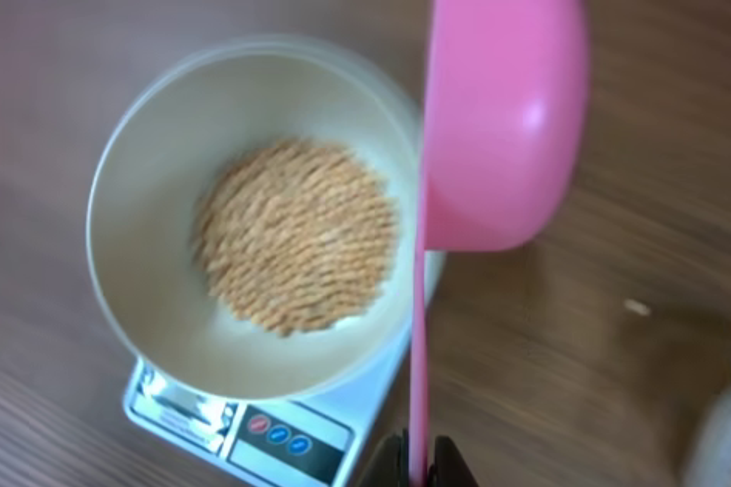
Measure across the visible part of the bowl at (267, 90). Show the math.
Real span: about 16.8 cm
Edge pixels: (242, 398), (260, 39)
Span in pixels = sqrt((260 - 242)^2 + (398 - 39)^2) = 359 px
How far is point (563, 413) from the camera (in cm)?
30.5
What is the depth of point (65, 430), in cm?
33.8
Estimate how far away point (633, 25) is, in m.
0.320
